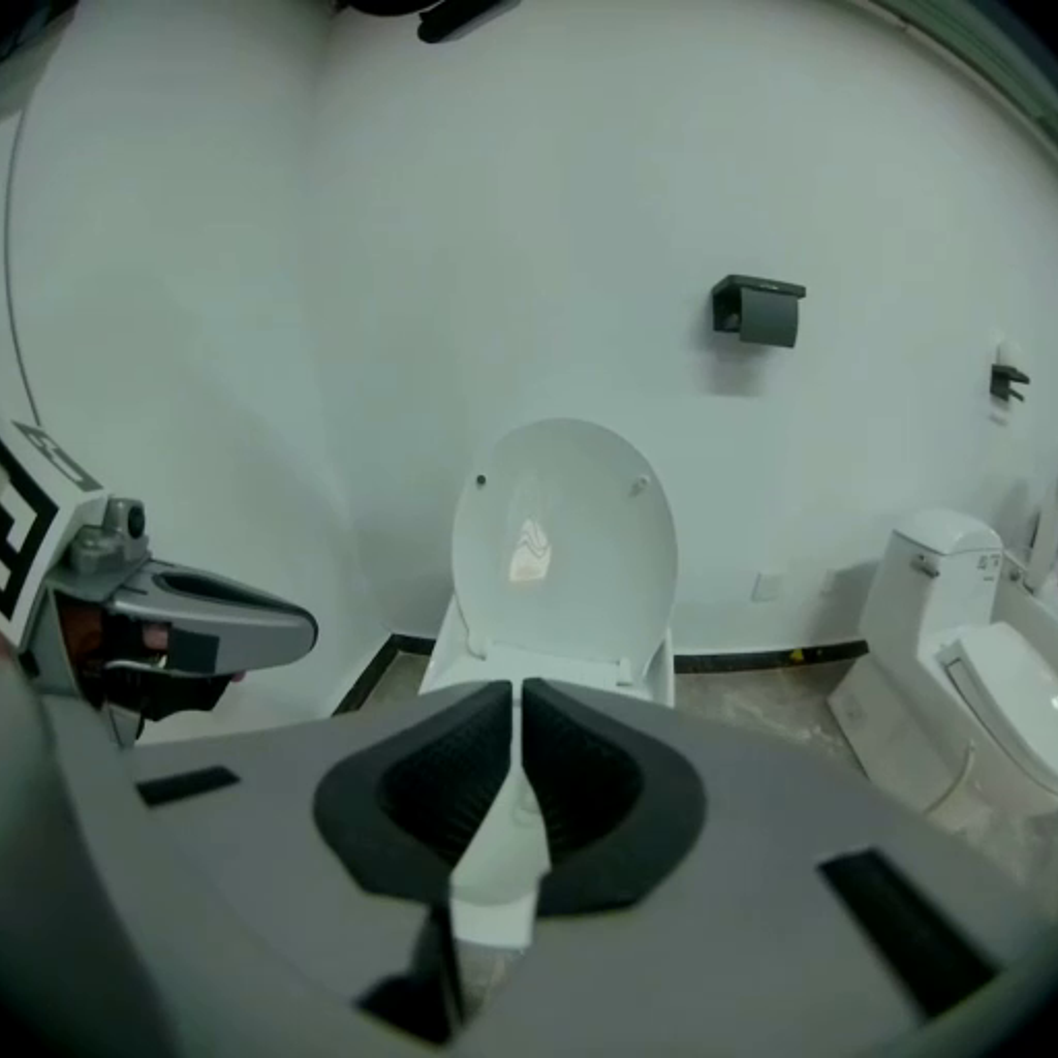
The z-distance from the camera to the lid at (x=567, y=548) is 0.48 m.
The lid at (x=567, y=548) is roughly 0.35 m across.
